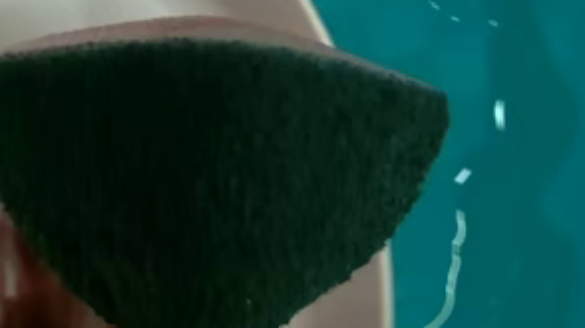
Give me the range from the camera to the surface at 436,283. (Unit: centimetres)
Looks like 14.4 cm.

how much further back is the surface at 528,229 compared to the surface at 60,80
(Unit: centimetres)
Around 8.6 cm deeper.

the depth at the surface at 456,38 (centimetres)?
I'd say 14.4 cm.

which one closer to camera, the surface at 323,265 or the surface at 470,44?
Should be the surface at 323,265.

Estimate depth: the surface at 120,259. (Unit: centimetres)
Somewhere near 7.0 cm.

